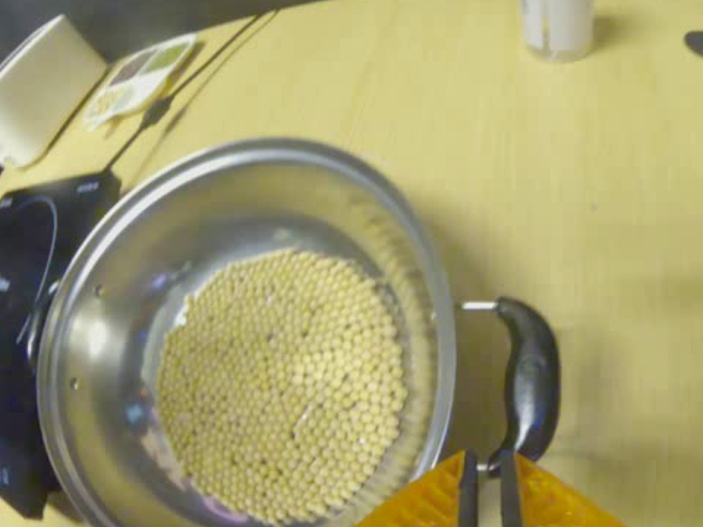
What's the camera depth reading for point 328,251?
0.316 m

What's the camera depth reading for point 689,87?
0.288 m

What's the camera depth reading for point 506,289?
0.268 m

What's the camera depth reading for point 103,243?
0.302 m

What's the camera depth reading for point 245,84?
0.485 m

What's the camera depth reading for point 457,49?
0.396 m

